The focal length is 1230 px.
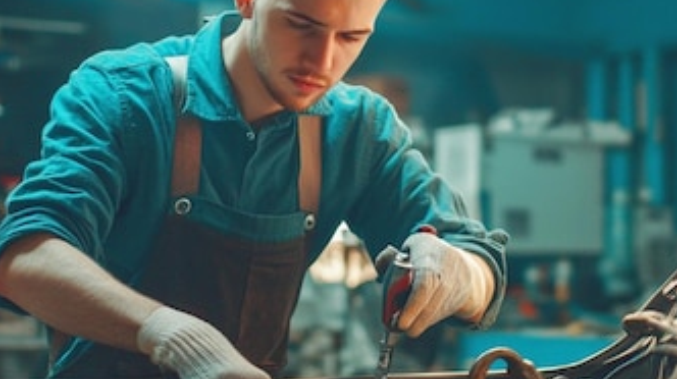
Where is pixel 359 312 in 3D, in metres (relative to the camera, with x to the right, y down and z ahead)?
(0.09, 0.54, 5.40)

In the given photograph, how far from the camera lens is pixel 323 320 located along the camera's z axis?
214 inches

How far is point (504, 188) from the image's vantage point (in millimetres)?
6564

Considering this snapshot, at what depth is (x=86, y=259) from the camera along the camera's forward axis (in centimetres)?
160

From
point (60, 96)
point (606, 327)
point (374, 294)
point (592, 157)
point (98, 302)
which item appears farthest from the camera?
point (592, 157)

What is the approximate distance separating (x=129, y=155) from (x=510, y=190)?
4918 mm

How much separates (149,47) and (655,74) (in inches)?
225

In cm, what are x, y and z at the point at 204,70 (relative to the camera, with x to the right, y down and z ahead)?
(-21, -19, 192)

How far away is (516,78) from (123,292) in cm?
653

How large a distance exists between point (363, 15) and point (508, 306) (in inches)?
183

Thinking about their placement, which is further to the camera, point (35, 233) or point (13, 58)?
point (13, 58)

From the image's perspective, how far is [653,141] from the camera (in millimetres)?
7220

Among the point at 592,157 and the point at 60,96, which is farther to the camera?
the point at 592,157

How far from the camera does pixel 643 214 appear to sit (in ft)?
23.1

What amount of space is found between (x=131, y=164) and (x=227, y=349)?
0.52 m

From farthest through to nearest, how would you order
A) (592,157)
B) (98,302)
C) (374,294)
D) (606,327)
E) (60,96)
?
(592,157)
(606,327)
(374,294)
(60,96)
(98,302)

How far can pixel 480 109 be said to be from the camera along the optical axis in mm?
7262

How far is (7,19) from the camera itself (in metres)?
5.48

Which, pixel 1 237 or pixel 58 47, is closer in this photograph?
pixel 1 237

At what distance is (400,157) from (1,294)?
698mm

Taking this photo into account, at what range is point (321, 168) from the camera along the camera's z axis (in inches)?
78.7

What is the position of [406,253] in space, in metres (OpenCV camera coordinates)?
(0.09, 0.09, 1.70)

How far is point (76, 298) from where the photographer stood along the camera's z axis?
1.57 m
